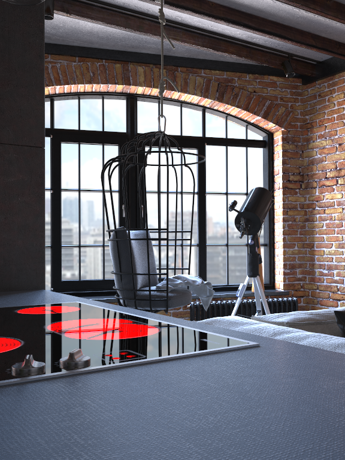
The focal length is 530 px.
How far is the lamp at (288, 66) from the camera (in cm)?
486.2
